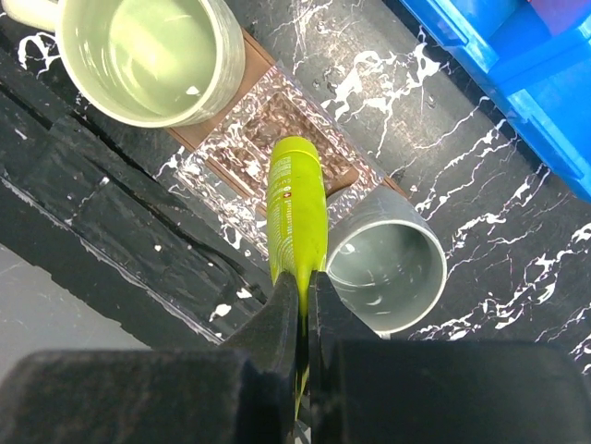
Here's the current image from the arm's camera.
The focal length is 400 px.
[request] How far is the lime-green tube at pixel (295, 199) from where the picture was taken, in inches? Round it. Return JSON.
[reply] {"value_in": 7}
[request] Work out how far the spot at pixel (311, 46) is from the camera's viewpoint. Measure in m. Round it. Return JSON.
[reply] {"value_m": 0.34}
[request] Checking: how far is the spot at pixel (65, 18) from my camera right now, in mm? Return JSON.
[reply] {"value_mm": 222}
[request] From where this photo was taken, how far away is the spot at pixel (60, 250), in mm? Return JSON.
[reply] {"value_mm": 386}
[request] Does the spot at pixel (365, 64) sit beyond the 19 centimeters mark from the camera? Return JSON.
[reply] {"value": true}
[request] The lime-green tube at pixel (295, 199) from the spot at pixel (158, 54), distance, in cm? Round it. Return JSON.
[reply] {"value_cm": 20}
